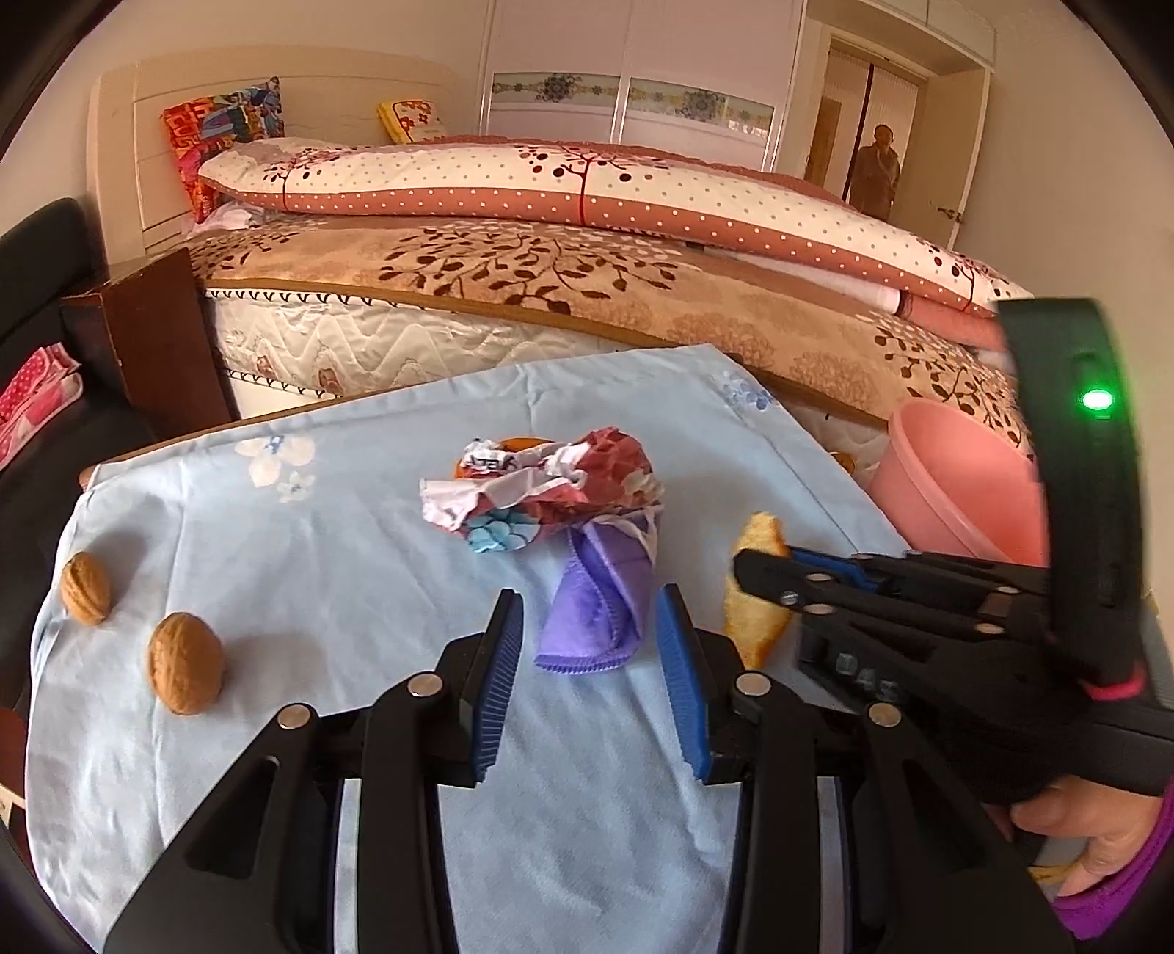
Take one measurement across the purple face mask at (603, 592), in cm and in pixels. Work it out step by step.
True span ~ 6.1 cm
Opposite edges: (582, 673), (624, 518)
Span in pixels = sqrt((624 - 582)**2 + (673 - 518)**2) = 161 px
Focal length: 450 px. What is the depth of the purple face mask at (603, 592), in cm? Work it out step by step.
Depth = focal length * true span / span in pixels = 450 * 6.1 / 161 = 17.0 cm
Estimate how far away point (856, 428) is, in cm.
42.8
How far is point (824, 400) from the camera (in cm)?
41.0
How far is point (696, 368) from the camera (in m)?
0.311
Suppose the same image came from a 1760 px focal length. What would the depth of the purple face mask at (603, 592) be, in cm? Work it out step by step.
Depth = focal length * true span / span in pixels = 1760 * 6.1 / 161 = 66.7 cm
